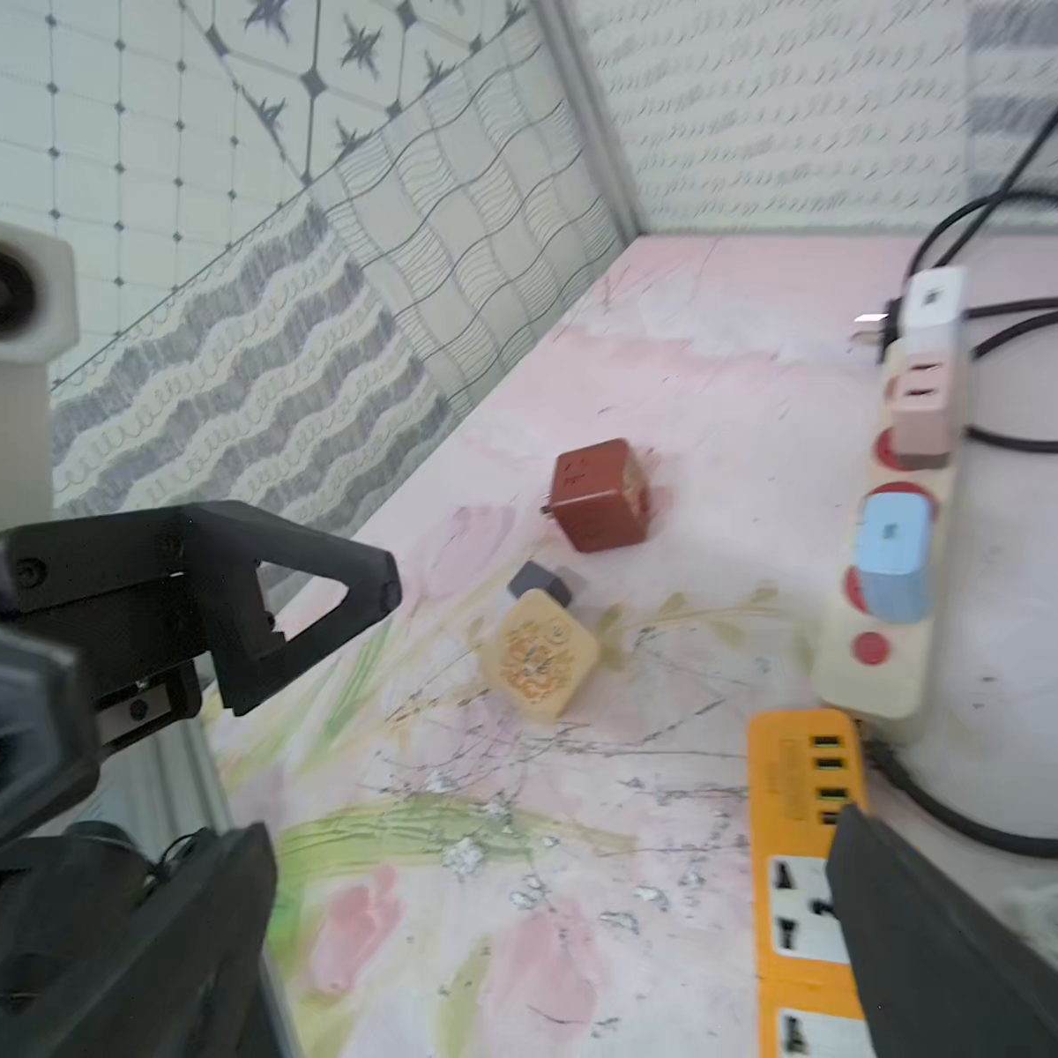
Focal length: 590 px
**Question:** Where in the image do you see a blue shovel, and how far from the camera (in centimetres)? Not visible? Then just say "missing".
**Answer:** missing

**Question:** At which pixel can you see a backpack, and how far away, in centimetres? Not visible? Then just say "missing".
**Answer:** missing

**Question:** Where in the image do you see the yellow cube, and how far from the camera (in centimetres)? Not visible? Then just say "missing".
**Answer:** (538, 666), 34 cm

